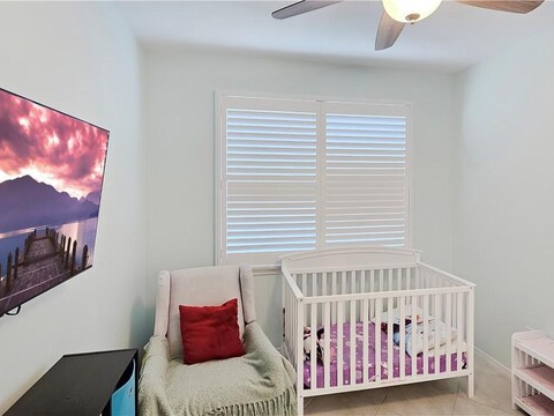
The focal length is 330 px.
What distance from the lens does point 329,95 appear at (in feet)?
9.63

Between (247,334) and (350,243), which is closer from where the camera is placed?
(247,334)

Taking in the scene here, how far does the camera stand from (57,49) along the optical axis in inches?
53.2

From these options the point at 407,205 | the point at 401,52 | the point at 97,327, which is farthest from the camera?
the point at 407,205

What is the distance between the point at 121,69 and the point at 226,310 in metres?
1.67

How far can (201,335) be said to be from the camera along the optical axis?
2227 mm

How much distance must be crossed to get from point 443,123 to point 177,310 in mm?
2871

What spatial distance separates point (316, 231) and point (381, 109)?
127 cm

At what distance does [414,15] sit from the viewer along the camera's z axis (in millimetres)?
1202

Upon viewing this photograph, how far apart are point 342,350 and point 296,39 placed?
2199 mm

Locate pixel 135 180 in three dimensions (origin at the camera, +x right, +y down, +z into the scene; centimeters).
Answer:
(-98, -19, 243)

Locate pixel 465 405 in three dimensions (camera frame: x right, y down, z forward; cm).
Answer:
(128, 133, 216)

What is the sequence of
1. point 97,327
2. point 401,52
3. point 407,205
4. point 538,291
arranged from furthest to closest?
point 407,205
point 401,52
point 538,291
point 97,327

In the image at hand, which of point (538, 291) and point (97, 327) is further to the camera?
point (538, 291)

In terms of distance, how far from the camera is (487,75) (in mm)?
2676

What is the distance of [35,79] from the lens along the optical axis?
3.97ft

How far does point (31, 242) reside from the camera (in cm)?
106

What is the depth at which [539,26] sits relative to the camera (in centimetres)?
210

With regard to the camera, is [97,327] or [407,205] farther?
[407,205]

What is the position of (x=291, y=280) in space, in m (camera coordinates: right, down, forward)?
(0.11, 0.52, 2.43)

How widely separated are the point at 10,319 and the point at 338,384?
1.79 meters

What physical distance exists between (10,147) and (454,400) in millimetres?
2750

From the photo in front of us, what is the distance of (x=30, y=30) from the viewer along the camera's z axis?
119 centimetres
